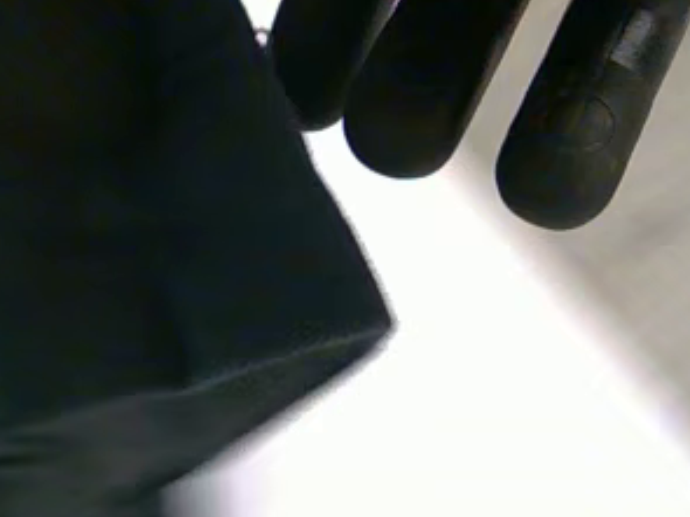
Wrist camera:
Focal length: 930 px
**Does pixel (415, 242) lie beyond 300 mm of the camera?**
Yes.

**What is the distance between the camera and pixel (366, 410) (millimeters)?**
421 mm.

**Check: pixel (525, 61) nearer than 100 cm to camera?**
Yes.

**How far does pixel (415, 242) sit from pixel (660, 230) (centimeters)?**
16.3 cm.

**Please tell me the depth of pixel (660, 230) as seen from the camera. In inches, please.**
23.1 in.

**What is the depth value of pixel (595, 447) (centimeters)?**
52.4 cm.

